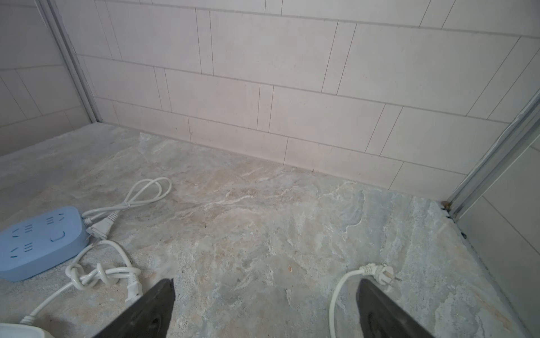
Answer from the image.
Prompt: farther from camera: the surface at (34, 76) than the surface at (185, 328)?
Response: yes

Prompt: Looking at this photo, is the surface at (437, 105) or the surface at (428, 22) farther from where the picture was taken?
Response: the surface at (437, 105)

Prompt: Compute the depth of the surface at (264, 225) in camera coordinates.
Response: roughly 38.6 cm

Prompt: How far off is the surface at (441, 94) from whoever took this picture?
Response: roughly 40.8 cm

Prompt: How far does the surface at (428, 22) sit from the surface at (437, 105)?
Response: roughly 15.7 cm

Prompt: what is distance between the surface at (264, 225) and the surface at (34, 76)
Response: roughly 79.6 cm

Prompt: Please tell me the depth of the surface at (425, 67) as seen from the camera.
Response: roughly 39.4 cm

Prompt: Between the surface at (185, 328) and the surface at (425, 67), what's the distance?
Response: roughly 61.1 cm

